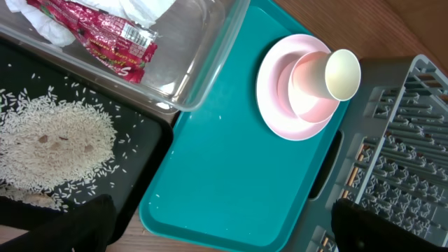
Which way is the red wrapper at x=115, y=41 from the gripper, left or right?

left

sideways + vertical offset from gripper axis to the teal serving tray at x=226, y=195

3 mm to the right, then 213 mm down

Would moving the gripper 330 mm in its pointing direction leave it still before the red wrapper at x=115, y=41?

No

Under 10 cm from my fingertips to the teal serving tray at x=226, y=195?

No

